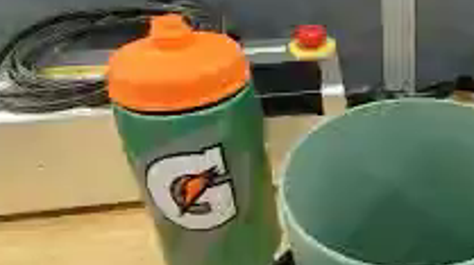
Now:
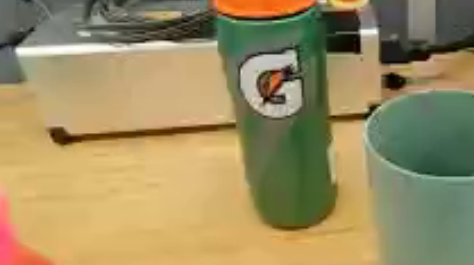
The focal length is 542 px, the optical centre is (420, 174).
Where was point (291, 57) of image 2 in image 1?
[214, 158]
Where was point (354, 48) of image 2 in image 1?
[317, 109]
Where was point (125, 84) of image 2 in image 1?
[36, 159]
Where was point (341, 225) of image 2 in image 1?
out of view
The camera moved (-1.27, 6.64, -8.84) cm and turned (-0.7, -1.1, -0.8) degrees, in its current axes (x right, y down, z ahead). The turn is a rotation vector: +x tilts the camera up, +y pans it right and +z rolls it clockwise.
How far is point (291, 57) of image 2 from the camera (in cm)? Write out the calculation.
Match in image 1: (214, 158)
Lens distortion: small
Without the rotation = (214, 158) rotated by (0.7, 1.1, 0.8) degrees = (226, 149)
Shift in y = 149 - 57 = 92 px
Pixels from centre = 149 - 174 = -25 px
Depth = (focal length × move down - pixels from centre × move ahead) / shift = (542 × 6.64 - (-25) × (-8.84)) / 92 = (3598.88 - 221) / 92 = 3377.88 / 92 = 36.7 cm
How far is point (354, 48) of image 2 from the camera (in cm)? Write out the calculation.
Match in image 1: (317, 109)
Lens distortion: small
Without the rotation = (317, 109) rotated by (0.7, 1.1, 0.8) degrees = (329, 101)
Shift in y = 101 - 48 = 53 px
Pixels from centre = 101 - 174 = -73 px
Depth = (focal length × move down - pixels from centre × move ahead) / shift = (542 × 6.64 - (-73) × (-8.84)) / 53 = (3598.88 - 645.32) / 53 = 2953.56 / 53 = 55.7 cm
